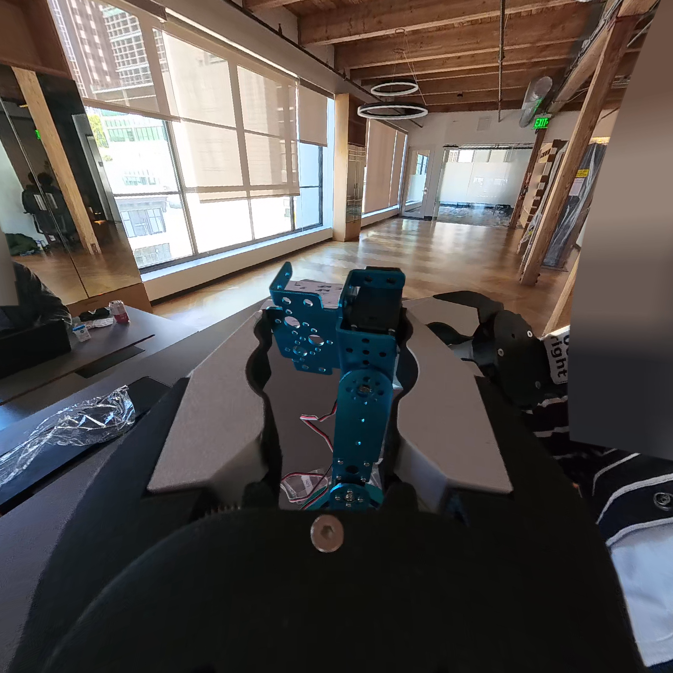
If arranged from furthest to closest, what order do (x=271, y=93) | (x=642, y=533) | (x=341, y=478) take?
(x=271, y=93) > (x=642, y=533) > (x=341, y=478)

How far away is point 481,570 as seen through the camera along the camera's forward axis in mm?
45

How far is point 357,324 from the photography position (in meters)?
0.12

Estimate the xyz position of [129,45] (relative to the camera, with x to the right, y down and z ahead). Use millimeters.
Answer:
(-2012, -2831, 2749)

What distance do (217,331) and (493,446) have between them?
77.3 centimetres

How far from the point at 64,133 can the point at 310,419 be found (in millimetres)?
3039

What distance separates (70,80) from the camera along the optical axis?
2.07 meters

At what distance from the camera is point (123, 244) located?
261.1 cm

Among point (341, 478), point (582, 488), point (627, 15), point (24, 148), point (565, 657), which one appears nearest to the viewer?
point (565, 657)

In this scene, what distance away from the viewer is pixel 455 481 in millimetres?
62

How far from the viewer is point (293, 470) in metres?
0.41

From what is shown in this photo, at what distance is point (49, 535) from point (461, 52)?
653.9 cm

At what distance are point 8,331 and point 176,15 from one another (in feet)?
11.59

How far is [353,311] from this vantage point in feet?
0.41

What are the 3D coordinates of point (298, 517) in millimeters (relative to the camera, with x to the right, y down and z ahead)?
(-7, 34, 52)

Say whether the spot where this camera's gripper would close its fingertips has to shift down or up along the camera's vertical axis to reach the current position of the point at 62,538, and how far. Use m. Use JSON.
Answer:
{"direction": "down", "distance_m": 0.052}

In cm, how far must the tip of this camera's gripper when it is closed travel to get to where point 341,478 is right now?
9.9

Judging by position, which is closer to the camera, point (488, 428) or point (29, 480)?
point (488, 428)

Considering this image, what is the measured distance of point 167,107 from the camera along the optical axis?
318.9cm

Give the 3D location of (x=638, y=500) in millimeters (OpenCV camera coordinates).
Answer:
(239, 130, 223)

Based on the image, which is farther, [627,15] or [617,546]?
[627,15]

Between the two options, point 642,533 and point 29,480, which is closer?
point 642,533

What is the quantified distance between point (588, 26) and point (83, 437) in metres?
6.58

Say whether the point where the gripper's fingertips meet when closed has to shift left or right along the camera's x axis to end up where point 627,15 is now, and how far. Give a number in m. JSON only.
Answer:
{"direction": "right", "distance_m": 2.982}

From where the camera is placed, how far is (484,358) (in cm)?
21.0

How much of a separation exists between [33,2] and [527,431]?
3.61m

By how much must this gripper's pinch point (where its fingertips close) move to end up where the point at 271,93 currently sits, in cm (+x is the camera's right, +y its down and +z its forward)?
(-101.5, -380.9, 428.2)
